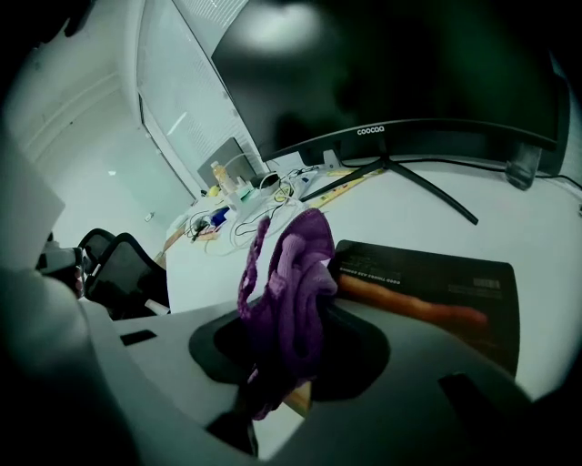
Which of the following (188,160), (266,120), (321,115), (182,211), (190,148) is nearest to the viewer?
(321,115)

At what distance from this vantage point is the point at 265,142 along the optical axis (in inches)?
12.83

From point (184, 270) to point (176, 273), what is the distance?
49 mm

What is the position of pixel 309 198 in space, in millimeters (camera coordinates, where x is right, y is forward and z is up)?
(42, 314, 72)

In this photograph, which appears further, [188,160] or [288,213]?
[188,160]

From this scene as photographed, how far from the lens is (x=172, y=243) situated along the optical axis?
0.631m

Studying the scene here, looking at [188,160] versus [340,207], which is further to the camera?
[188,160]

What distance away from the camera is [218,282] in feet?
0.798

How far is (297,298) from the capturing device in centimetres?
9.5

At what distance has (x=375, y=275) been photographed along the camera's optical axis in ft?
0.446

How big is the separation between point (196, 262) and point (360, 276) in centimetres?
40.7

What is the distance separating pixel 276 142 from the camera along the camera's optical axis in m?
0.305

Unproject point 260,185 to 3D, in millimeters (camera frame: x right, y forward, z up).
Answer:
(-94, 397, 133)

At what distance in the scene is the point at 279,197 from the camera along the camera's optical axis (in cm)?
36.2

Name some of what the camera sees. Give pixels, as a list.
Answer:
- dark monitor (409, 64)
- purple cloth (289, 263)

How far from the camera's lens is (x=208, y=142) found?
707 millimetres

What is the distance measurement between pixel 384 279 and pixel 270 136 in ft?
1.207

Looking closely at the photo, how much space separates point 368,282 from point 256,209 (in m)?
0.345
